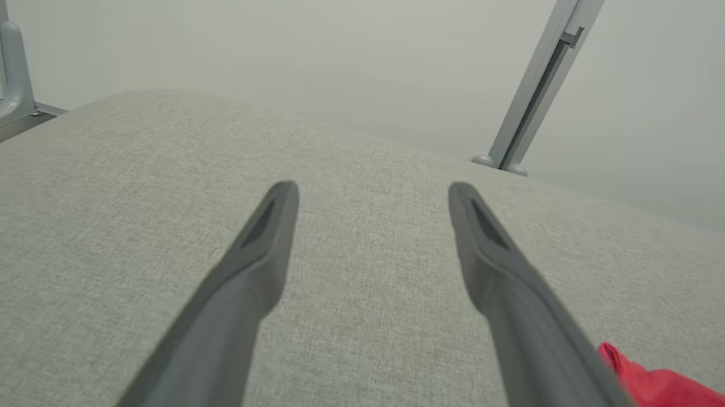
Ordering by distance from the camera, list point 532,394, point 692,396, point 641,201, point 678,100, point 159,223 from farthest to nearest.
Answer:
point 641,201, point 678,100, point 159,223, point 692,396, point 532,394

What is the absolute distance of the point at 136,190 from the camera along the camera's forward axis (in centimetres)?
29.1

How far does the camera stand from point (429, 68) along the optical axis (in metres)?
0.693

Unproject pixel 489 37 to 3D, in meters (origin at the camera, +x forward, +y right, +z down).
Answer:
(0.643, 0.219, -0.285)

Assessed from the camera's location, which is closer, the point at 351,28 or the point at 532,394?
the point at 532,394

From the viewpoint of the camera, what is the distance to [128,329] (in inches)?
8.09

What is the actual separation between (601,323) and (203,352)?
27.7cm

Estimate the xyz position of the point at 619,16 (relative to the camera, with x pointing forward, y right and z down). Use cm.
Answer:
(58.3, 41.5, -30.1)

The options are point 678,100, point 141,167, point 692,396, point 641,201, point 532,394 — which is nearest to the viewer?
point 532,394

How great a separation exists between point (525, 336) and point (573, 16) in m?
0.704

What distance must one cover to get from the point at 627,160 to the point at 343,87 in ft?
1.824

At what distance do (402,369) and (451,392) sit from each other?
0.027m

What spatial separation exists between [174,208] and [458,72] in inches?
21.97

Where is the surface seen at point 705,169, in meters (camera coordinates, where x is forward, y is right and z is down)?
(0.688, 0.642, -0.062)

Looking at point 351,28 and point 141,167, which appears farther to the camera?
point 351,28

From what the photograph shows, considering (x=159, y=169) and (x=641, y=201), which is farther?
(x=641, y=201)

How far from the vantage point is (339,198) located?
0.325 metres

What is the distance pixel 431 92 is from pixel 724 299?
524 mm

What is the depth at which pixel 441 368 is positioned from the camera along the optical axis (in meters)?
0.217

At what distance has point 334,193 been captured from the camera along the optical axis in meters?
0.330

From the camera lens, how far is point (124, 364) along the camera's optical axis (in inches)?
7.56

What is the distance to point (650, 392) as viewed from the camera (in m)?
0.204

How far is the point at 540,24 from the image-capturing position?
0.615m
